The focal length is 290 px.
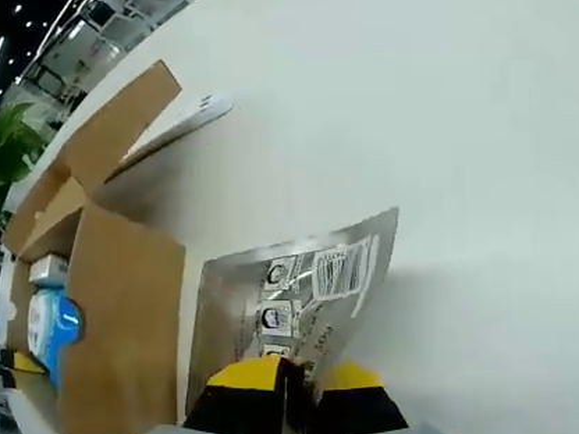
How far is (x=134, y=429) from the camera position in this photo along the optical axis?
0.13m

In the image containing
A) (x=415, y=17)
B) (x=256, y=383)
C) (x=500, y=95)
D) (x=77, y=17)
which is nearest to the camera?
(x=256, y=383)

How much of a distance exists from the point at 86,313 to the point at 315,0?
0.41 meters

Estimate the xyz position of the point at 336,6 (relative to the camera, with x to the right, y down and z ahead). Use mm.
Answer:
(56, -252, 281)

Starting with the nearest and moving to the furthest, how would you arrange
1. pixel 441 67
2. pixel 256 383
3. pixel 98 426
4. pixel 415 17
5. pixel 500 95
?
pixel 256 383 → pixel 98 426 → pixel 500 95 → pixel 441 67 → pixel 415 17

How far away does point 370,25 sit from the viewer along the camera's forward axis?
23.8 centimetres

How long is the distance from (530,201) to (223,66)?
1.179ft

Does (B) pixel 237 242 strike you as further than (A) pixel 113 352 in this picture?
Yes

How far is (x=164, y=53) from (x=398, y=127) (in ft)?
1.84

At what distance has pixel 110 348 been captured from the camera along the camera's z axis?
143mm

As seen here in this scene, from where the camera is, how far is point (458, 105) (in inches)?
6.48

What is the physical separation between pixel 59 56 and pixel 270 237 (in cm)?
617.7

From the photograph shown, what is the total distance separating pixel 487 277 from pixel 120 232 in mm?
219

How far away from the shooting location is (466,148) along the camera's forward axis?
0.15 metres

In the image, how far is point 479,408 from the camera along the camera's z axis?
9.8cm

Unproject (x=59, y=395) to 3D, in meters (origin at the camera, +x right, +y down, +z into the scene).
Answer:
(-0.127, 0.098, 0.101)

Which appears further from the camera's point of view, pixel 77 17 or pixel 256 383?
pixel 77 17

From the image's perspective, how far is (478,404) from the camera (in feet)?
0.33

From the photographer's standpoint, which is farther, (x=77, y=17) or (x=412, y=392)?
(x=77, y=17)

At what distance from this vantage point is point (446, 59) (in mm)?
183

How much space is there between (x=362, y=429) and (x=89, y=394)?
15.6cm

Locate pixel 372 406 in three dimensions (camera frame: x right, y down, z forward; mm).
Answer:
(24, 54, 69)

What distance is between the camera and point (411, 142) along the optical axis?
0.17 meters
